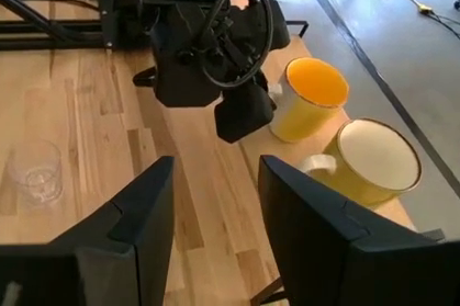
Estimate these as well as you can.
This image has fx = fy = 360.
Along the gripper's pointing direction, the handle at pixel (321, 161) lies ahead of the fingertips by twenty-four centimetres.
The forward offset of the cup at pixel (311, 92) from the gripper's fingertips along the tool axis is thirty-four centimetres.
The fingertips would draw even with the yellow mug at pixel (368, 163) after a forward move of twenty-three centimetres.
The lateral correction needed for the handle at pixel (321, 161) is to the right.
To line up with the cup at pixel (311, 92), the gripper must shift right.
